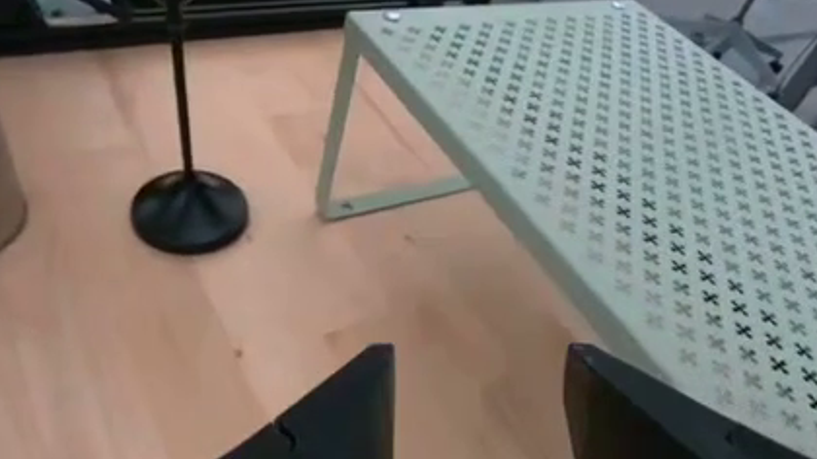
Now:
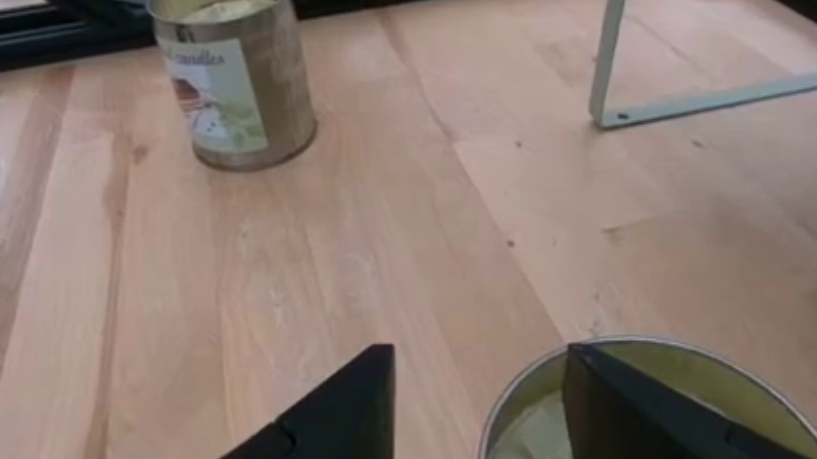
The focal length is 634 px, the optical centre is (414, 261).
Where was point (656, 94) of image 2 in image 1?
[376, 182]
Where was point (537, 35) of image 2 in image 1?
[270, 104]
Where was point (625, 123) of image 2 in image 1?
[348, 214]
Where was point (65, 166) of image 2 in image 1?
out of view
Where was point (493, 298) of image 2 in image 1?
[221, 419]
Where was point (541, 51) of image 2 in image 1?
[273, 124]
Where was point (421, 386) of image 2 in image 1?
out of view
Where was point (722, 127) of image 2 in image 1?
[429, 220]
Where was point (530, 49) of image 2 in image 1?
[262, 120]
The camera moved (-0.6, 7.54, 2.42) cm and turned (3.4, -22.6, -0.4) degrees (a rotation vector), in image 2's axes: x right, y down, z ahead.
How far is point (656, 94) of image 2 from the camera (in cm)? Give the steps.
In image 1: (376, 182)
Lens distortion: small
Corrected for the turn = (376, 182) rotated by (-3.4, 22.6, 0.4) degrees = (634, 218)
Disparity in y = 218 − 94 = 124 px
Pixels from centre = 218 − 261 = -43 px
Depth = (focal length × move down − pixels from centre × move ahead) ÷ disparity = (634 × 7.54 − (-43) × 2.42) ÷ 124 = (4780.36 − (-104.06)) ÷ 124 = 4884.42 ÷ 124 = 39.4 cm
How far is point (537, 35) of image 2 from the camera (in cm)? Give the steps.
In image 1: (270, 104)
Lens distortion: small
Corrected for the turn = (270, 104) rotated by (-3.4, 22.6, 0.4) degrees = (525, 145)
Disparity in y = 145 − 35 = 110 px
Pixels from centre = 145 − 261 = -116 px
Depth = (focal length × move down − pixels from centre × move ahead) ÷ disparity = (634 × 7.54 − (-116) × 2.42) ÷ 110 = (4780.36 − (-280.72)) ÷ 110 = 5061.08 ÷ 110 = 46.0 cm
